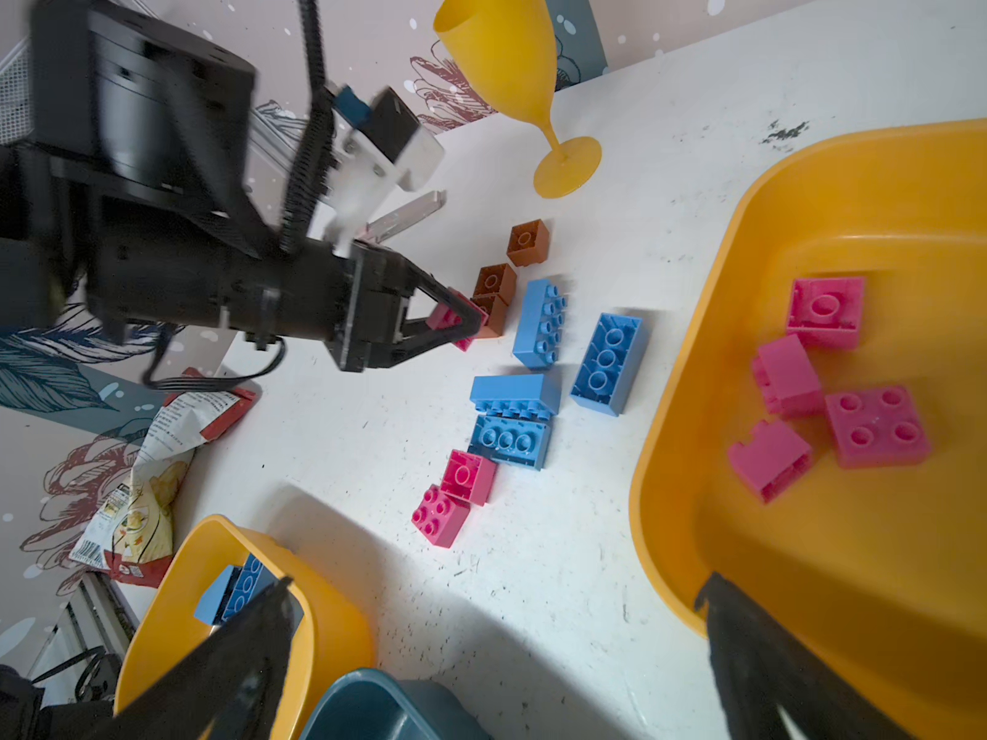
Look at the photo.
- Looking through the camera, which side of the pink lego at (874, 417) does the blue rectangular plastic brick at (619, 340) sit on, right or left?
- Left.
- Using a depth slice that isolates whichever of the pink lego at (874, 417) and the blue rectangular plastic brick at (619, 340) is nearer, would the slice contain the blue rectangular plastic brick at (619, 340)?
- No.
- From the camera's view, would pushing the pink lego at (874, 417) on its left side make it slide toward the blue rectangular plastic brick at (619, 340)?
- No.
